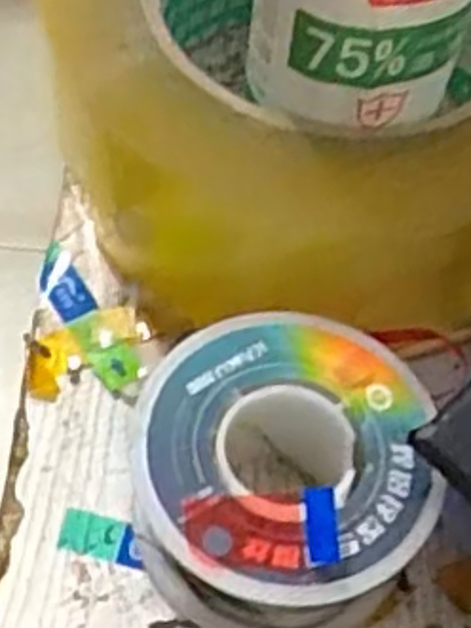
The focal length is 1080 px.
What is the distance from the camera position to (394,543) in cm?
18.0

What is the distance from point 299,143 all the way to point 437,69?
0.028 m

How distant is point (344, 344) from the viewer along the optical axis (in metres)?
0.199

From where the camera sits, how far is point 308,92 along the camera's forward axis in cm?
20.2

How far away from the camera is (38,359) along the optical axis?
0.743ft

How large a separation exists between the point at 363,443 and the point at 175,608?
0.048 m

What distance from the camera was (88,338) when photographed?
0.755ft

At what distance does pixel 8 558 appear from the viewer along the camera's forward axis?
0.673 feet

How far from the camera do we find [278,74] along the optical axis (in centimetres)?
20.3

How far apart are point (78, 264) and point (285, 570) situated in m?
0.094

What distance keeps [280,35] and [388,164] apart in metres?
0.031

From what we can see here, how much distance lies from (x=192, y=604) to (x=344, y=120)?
0.096 metres

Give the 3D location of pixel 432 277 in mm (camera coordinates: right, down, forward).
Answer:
(42, -8, 235)

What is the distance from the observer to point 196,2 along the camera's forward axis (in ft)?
0.868

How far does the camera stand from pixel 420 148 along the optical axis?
206 mm

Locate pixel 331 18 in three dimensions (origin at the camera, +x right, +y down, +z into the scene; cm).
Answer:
(1.6, -5.0, 18.6)

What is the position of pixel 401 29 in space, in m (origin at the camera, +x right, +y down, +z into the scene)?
(0.028, -0.048, 0.188)

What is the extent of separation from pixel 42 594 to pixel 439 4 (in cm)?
12.8
